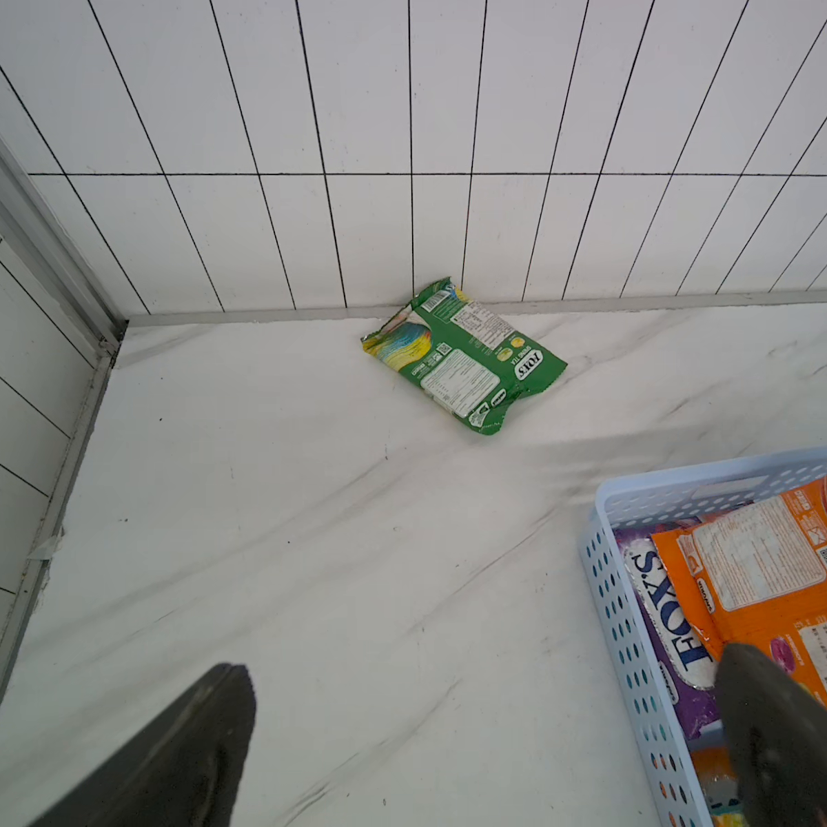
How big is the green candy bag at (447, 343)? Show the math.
Real size ≈ 15.7 cm
Edges: (400, 309), (520, 397)
Apparent size = √((520 - 400)² + (397 - 309)²) = 149 px
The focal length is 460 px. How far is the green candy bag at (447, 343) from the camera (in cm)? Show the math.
Depth = focal length × real size / apparent size = 460 × 15.7 / 149 = 48.5 cm
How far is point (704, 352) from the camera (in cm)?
53.0
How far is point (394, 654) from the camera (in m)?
0.342
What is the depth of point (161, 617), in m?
0.341
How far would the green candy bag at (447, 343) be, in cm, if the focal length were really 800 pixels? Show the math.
Depth = focal length × real size / apparent size = 800 × 15.7 / 149 = 84.3 cm
